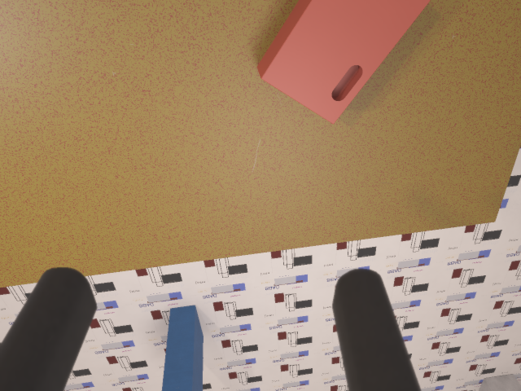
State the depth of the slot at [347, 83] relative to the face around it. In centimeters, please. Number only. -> 1.2
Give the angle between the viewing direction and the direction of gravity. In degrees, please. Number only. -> 34
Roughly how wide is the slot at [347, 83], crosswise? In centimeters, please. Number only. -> 1.4
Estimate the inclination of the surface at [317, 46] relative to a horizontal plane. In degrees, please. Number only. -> 0
